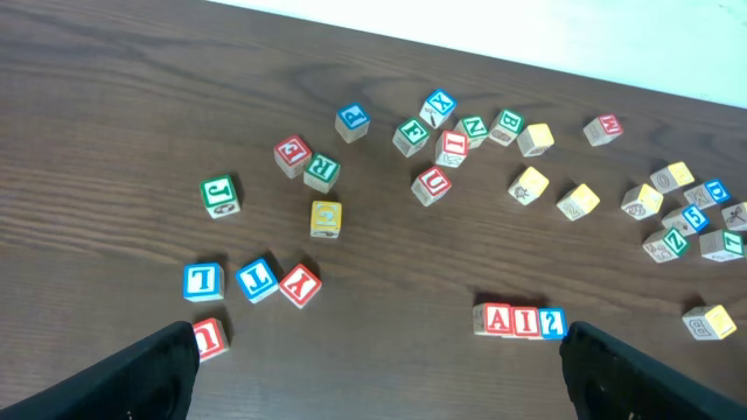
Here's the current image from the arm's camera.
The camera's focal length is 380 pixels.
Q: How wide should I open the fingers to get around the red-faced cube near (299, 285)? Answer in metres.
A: For the red-faced cube near (299, 285), the width is 0.031 meters.
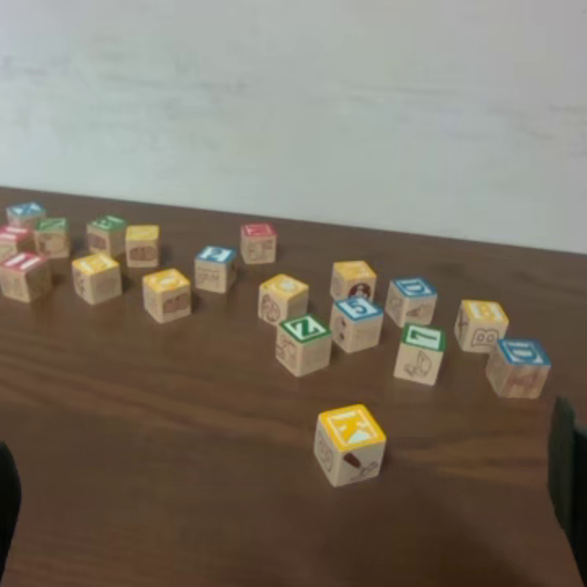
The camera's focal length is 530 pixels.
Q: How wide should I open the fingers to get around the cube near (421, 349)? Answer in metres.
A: For the cube near (421, 349), the width is 0.029 meters.
